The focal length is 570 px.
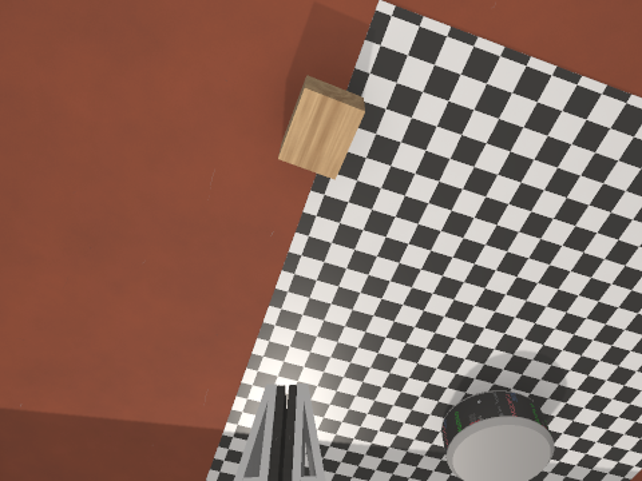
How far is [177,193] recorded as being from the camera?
0.37m

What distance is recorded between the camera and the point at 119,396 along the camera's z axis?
472 millimetres

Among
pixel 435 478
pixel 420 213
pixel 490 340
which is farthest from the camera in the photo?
pixel 435 478

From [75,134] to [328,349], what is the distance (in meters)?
0.23

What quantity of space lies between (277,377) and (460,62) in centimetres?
27.6

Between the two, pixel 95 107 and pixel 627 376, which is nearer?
pixel 95 107

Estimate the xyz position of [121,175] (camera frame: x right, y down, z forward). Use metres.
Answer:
(-0.129, -0.042, 0.366)

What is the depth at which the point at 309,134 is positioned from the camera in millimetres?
321

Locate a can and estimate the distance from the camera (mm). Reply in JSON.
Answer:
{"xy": [496, 437], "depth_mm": 435}

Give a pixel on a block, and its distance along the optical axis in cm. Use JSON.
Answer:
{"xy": [321, 127], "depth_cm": 31.8}

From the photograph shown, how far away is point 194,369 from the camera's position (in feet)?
1.49

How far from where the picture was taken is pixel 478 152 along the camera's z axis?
0.35m

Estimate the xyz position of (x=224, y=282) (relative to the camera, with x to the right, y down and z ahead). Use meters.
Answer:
(-0.070, 0.030, 0.409)

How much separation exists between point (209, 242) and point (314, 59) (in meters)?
0.14

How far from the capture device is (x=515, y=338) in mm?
428

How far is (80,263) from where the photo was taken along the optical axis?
0.40m

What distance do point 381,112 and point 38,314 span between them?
0.30m

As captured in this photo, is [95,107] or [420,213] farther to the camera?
[420,213]

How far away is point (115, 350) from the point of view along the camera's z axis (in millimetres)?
445
